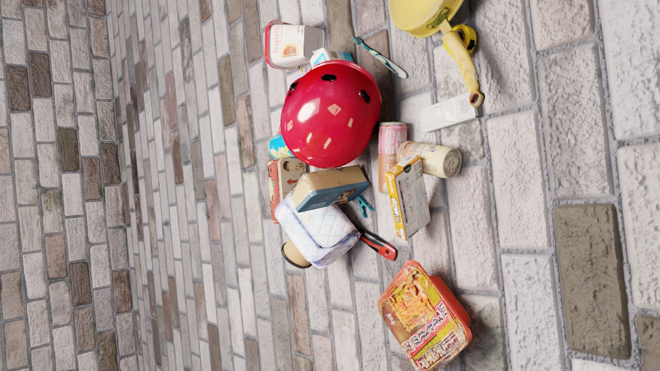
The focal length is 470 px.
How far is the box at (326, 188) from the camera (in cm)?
104.3
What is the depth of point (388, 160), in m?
0.940
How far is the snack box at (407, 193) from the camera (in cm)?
89.0
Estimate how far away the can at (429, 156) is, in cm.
89.6
